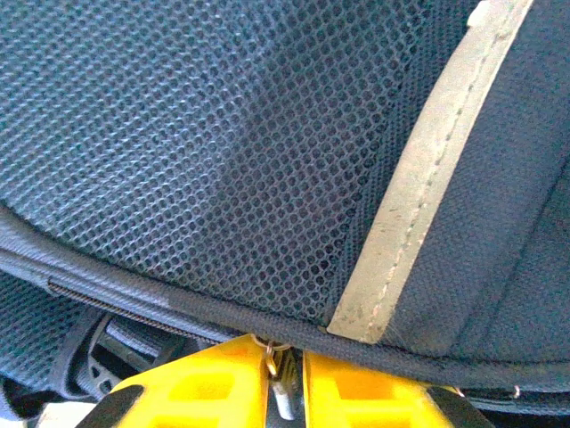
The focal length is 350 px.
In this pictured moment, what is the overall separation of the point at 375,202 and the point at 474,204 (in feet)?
0.069

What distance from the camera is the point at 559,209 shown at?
85mm

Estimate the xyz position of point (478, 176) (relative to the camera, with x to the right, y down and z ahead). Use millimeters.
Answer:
(41, -8, 74)

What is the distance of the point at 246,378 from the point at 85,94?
7.8cm

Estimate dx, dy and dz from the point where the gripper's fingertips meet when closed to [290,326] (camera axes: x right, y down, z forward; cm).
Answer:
(0.1, -1.3, -1.9)

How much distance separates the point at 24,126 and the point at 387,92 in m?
0.089

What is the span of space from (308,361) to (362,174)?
4.3 cm

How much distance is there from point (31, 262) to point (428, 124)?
9.7cm

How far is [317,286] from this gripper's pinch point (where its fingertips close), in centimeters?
2.6

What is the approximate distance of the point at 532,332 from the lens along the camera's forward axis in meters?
0.079

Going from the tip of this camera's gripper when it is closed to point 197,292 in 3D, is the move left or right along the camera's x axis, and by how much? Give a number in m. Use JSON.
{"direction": "left", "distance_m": 0.021}

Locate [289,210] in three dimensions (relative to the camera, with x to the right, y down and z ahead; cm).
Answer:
(0.1, -0.1, 8.0)

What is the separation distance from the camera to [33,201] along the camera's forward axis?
0.287ft

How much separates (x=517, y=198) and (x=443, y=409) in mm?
49

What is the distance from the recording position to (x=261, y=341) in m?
0.080

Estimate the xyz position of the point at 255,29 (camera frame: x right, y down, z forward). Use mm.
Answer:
(-7, -44, 81)

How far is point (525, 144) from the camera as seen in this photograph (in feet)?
0.252

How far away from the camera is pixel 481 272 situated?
77mm

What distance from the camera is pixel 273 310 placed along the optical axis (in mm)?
80

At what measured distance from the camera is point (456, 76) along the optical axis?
0.073 m

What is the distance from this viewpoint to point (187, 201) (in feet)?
0.273
